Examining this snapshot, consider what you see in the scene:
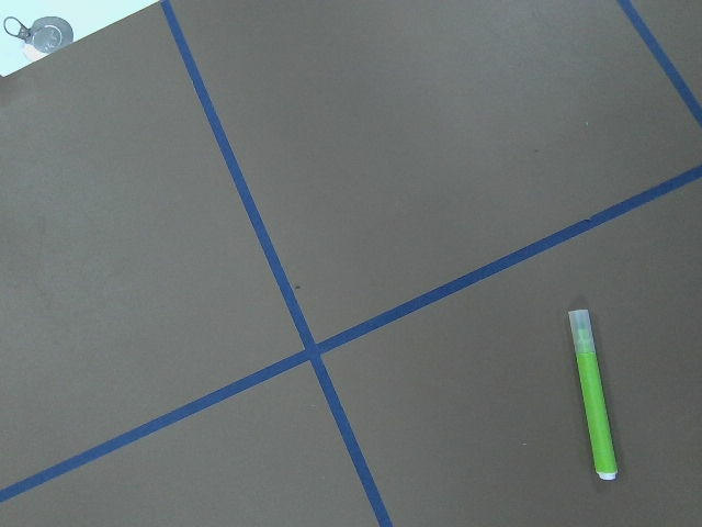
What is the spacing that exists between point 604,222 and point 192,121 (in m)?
0.399

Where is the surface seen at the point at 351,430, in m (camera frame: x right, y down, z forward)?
(0.000, 0.141, 0.435)

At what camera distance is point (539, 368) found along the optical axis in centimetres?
42.9

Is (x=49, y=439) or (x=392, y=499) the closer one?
(x=392, y=499)

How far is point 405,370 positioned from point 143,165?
322 mm

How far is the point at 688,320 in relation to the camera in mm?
423

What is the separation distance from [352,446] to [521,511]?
0.476ft

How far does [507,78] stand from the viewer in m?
0.480

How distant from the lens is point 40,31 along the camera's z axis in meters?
0.655

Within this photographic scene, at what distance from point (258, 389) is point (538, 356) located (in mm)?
243

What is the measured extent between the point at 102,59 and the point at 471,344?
0.469 m

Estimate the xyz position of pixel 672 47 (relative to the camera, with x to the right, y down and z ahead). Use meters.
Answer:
(0.298, -0.202, 0.468)

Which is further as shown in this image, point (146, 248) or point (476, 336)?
point (146, 248)

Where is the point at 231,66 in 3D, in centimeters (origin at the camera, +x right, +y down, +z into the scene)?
(-12.0, -20.1, 51.3)

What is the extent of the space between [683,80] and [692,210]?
123 millimetres

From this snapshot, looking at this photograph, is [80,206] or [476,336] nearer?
[476,336]

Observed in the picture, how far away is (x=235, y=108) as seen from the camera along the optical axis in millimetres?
504

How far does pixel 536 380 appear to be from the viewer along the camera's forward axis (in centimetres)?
42.7

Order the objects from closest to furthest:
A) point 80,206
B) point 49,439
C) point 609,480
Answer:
point 609,480 < point 49,439 < point 80,206

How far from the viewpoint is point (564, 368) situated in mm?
427

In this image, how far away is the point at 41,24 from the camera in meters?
0.659

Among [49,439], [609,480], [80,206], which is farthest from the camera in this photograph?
[80,206]

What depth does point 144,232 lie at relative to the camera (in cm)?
49.0
